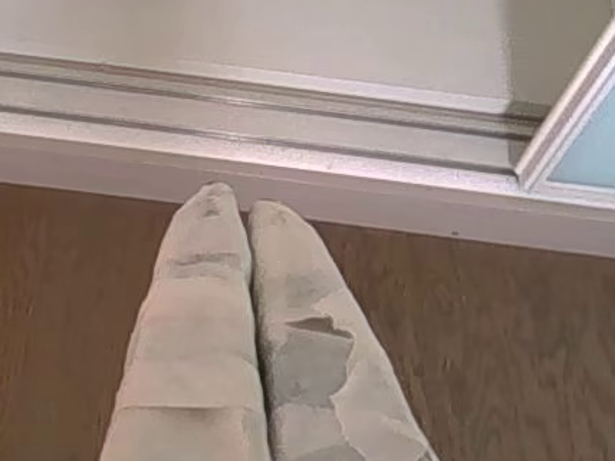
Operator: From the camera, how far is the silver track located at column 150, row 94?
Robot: 32.5 in
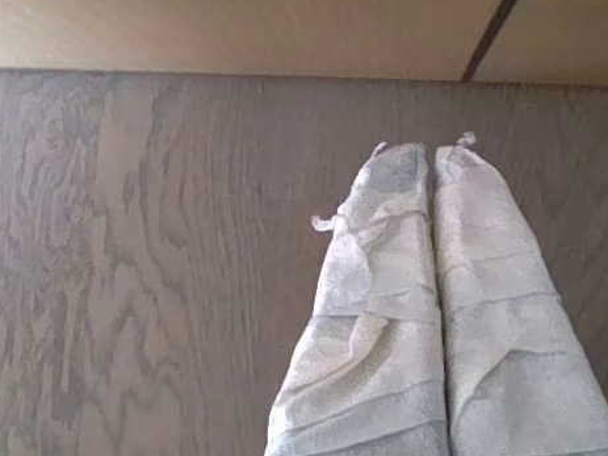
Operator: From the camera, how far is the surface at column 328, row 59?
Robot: 21.3 in
